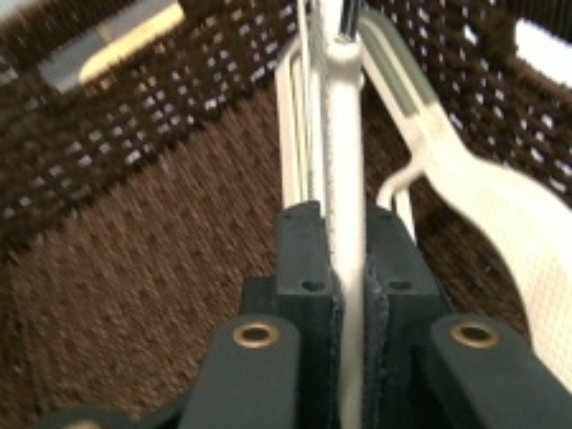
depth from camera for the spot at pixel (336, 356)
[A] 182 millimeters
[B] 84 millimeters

B

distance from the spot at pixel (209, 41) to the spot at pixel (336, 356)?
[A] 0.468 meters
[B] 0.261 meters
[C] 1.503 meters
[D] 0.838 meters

B

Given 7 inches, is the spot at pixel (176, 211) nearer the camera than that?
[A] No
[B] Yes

A

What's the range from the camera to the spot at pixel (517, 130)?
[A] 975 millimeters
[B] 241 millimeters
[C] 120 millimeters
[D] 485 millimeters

B

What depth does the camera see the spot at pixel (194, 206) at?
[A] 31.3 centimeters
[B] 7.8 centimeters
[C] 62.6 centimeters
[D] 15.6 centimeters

A

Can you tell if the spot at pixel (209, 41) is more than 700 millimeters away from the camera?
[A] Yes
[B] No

B

